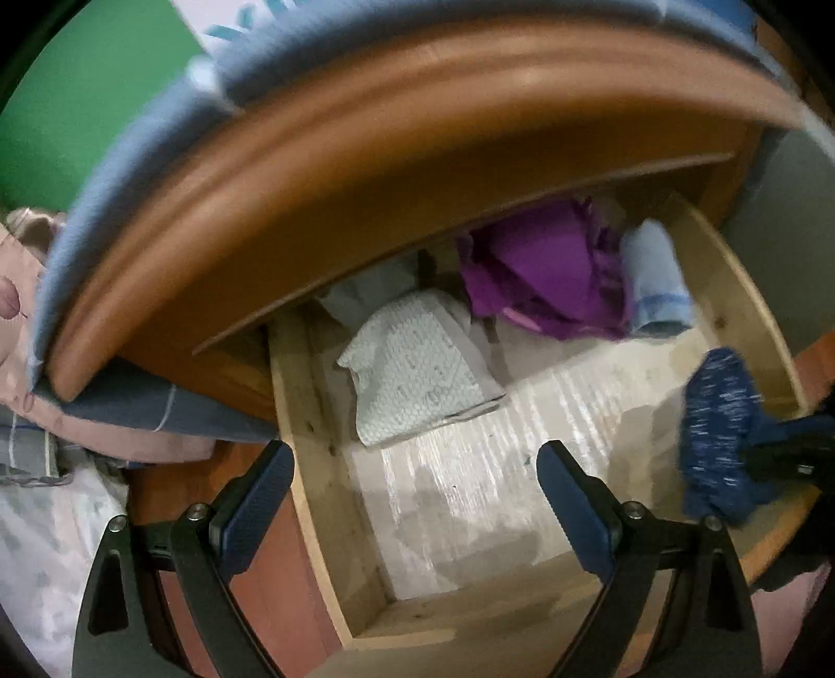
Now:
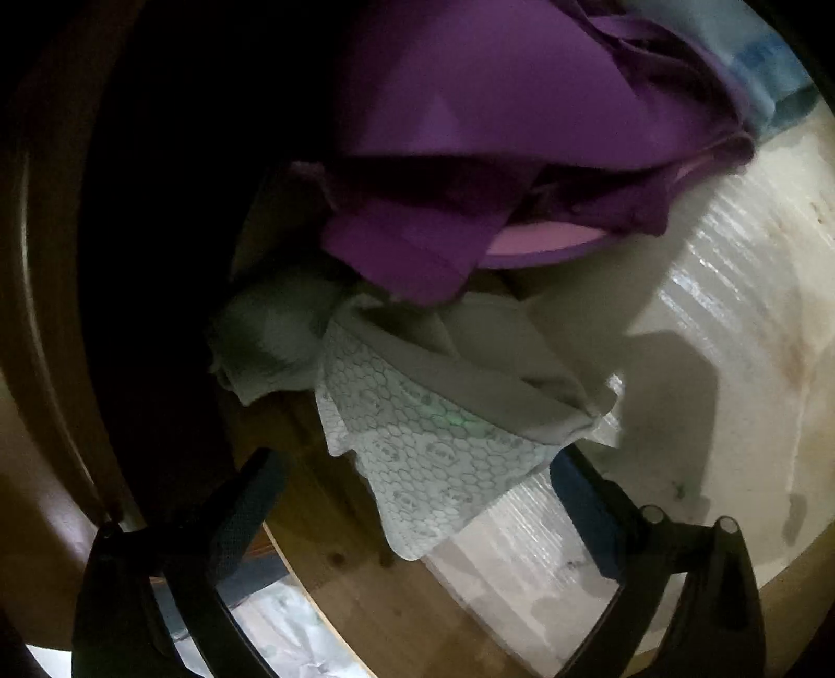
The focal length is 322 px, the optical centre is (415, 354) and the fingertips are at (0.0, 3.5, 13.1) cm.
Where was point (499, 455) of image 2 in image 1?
[465, 385]
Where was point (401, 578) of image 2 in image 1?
[336, 465]
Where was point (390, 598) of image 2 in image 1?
[328, 472]
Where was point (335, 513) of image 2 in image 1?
[316, 401]
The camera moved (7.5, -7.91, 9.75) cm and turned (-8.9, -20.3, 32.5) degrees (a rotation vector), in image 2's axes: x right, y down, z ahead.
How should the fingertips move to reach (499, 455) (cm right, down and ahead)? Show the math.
Match in image 1: (465, 385)
Lens distortion: small
Corrected for the turn = (465, 385) rotated by (8.9, 20.3, -32.5) degrees = (584, 267)
Disparity in y = 267 - 455 = -188 px
Pixels from centre = 267 - 354 = -87 px
Depth = (focal length * move down - pixels from centre * move ahead) / disparity = (322 * (-7.91) - (-87) * 9.75) / (-188) = (-2547.02 - (-848.25)) / (-188) = -1698.77 / (-188) = 9.0 cm
Right of the camera: about 2.5 cm
Down from the camera: about 3.0 cm
From the fingertips = (right, down, depth) - fingertips = (2.5, 3.0, 9.0) - (0.0, 3.5, 13.1) = (2.5, -0.5, -4.1) cm
Would the fingertips close on that exact spot? maybe
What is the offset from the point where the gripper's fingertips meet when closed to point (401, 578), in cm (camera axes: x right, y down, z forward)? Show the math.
Match in image 1: (336, 465)
Lens distortion: too large to triangulate
Estimated depth: about 14.9 cm
Right of the camera: about -0.8 cm
Down from the camera: about 12.6 cm
From the fingertips = (right, down, depth) - fingertips = (-0.8, 12.6, 14.9) - (0.0, 3.5, 13.1) = (-0.8, 9.1, 1.8) cm
Would the fingertips close on that exact spot? no
